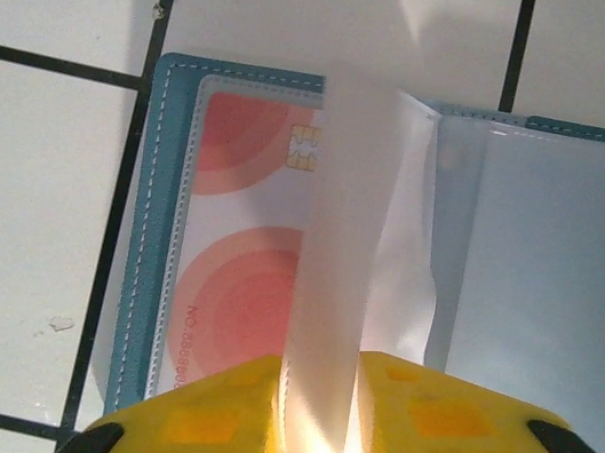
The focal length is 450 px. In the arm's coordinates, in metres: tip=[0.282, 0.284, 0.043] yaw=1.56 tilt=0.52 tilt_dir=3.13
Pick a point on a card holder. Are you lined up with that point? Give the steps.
Card holder: pixel (143, 275)
Going straight down, the gripper lands at: (321, 357)
Offset right in the image ~ -0.046 m
Offset up in the image ~ 0.021 m
Image right, in the arm's axes = (cos(yaw), sin(yaw)) = (cos(1.56), sin(1.56)) = (0.011, 1.000)
Image up, in the arm's axes = (-sin(yaw), cos(yaw)) = (-1.000, 0.011)
Move = offset right * image right + offset up * image up = -0.046 * (0.011, 1.000) + 0.021 * (-1.000, 0.011) = (-0.022, -0.046) m
Goal = tip + move = (0.282, 0.284) + (-0.022, -0.046) = (0.260, 0.238) m
Distance to move = sqrt((-0.022)**2 + (-0.046)**2) = 0.051 m
Lined up (within 0.02 m)? 0.051 >= 0.02, so no
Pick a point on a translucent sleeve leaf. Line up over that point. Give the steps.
Translucent sleeve leaf: pixel (345, 229)
Going straight down, the gripper lands at: (321, 357)
Offset right in the image ~ 0.007 m
Offset up in the image ~ 0.032 m
Image right, in the arm's axes = (cos(yaw), sin(yaw)) = (cos(1.56), sin(1.56)) = (0.011, 1.000)
Image up, in the arm's axes = (-sin(yaw), cos(yaw)) = (-1.000, 0.011)
Move = offset right * image right + offset up * image up = 0.007 * (0.011, 1.000) + 0.032 * (-1.000, 0.011) = (-0.032, 0.007) m
Goal = tip + move = (0.282, 0.284) + (-0.032, 0.007) = (0.250, 0.291) m
Distance to move = sqrt((-0.032)**2 + 0.007**2) = 0.033 m
Lined up before moving (within 0.02 m)? 0.033 >= 0.02, so no
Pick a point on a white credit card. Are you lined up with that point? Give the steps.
White credit card: pixel (238, 275)
Going straight down, the gripper lands at: (321, 357)
Offset right in the image ~ -0.021 m
Offset up in the image ~ 0.020 m
Image right, in the arm's axes = (cos(yaw), sin(yaw)) = (cos(1.56), sin(1.56)) = (0.011, 1.000)
Image up, in the arm's axes = (-sin(yaw), cos(yaw)) = (-1.000, 0.011)
Move = offset right * image right + offset up * image up = -0.021 * (0.011, 1.000) + 0.020 * (-1.000, 0.011) = (-0.020, -0.021) m
Goal = tip + move = (0.282, 0.284) + (-0.020, -0.021) = (0.262, 0.263) m
Distance to move = sqrt((-0.020)**2 + (-0.021)**2) = 0.029 m
Lined up (within 0.02 m)? 0.029 >= 0.02, so no
